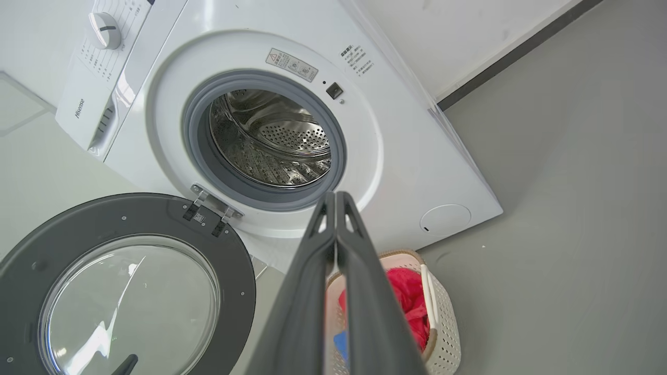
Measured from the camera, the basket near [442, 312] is 45.0cm away.
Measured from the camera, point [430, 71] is 93.6cm away.
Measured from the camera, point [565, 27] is 80.3cm away.
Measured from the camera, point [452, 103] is 100.0cm away.
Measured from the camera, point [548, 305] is 43.6cm away.
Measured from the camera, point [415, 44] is 88.2cm away.
